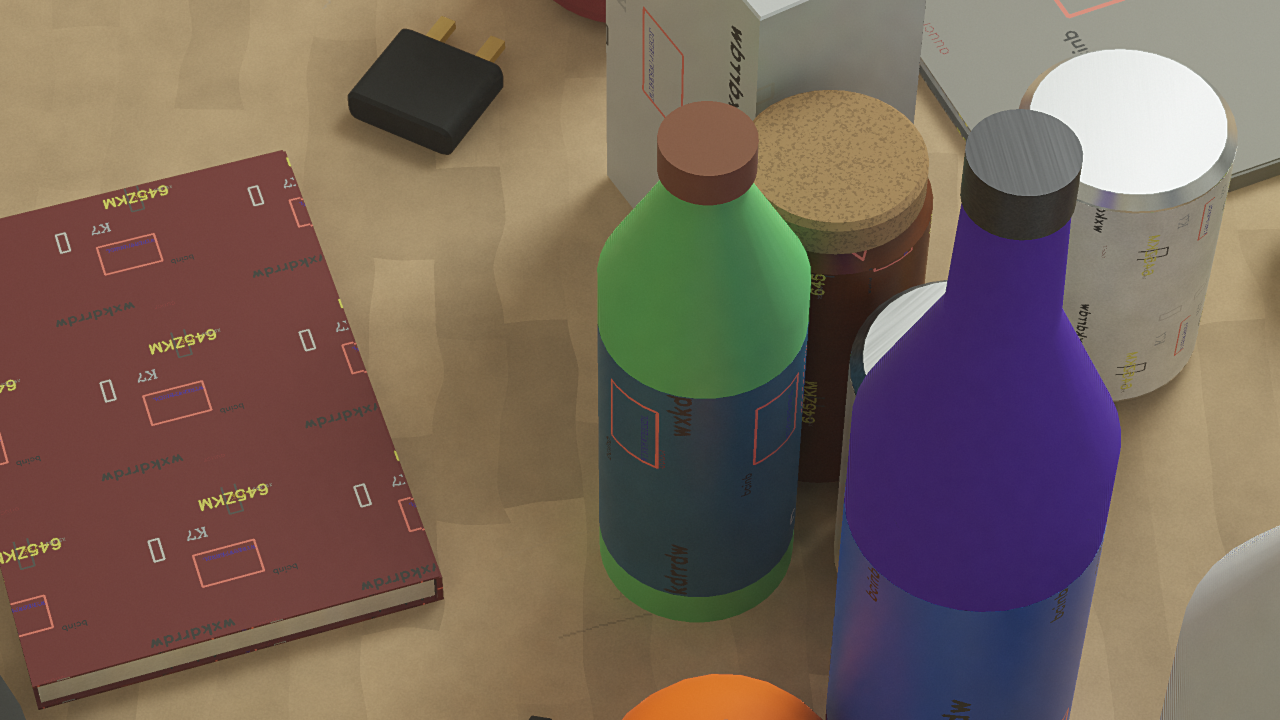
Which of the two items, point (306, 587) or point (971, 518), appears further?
point (306, 587)

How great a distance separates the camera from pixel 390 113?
4.102 feet

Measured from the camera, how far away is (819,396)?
1114 mm

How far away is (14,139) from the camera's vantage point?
4.129ft

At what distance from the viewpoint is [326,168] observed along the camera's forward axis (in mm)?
1250

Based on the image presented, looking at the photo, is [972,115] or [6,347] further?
[972,115]

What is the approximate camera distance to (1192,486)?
45.61 inches

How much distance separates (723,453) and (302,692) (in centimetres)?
16.9

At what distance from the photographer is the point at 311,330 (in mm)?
1183

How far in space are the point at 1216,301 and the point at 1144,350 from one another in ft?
0.220

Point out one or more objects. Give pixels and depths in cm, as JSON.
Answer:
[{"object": "can", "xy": [1140, 207], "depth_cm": 109.7}, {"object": "bottle", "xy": [979, 465], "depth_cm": 90.6}]

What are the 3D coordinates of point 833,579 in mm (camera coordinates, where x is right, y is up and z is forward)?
(66, -75, 1133)

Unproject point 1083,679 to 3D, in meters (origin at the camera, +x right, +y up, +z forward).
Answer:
(0.147, -0.106, 1.108)

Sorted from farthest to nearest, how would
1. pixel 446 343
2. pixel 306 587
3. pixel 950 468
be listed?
pixel 446 343
pixel 306 587
pixel 950 468

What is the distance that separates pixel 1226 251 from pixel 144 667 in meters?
0.423

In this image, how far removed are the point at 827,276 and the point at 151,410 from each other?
0.252 metres

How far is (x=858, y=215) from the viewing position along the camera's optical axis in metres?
1.054

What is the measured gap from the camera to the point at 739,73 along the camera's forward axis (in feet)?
3.594
